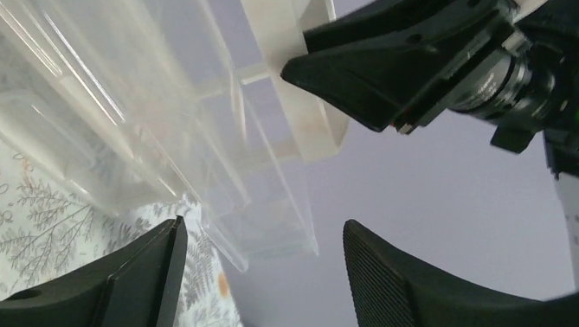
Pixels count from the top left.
(1) Estimate the distance from the camera to the surface at 31,149.
(A) 6.3 inches
(B) 11.0 inches
Solution: B
(2) Could you estimate how much farther the surface at 424,117 is from the camera than the surface at 121,318?
(A) 10.6 inches
(B) 5.9 inches
(C) 3.3 inches
Solution: B
(3) Work out how far the surface at 30,85 is from the camera's viewpoint.
(A) 4.4 inches
(B) 21.2 inches
(C) 9.7 inches
(D) 46.2 inches
Solution: C
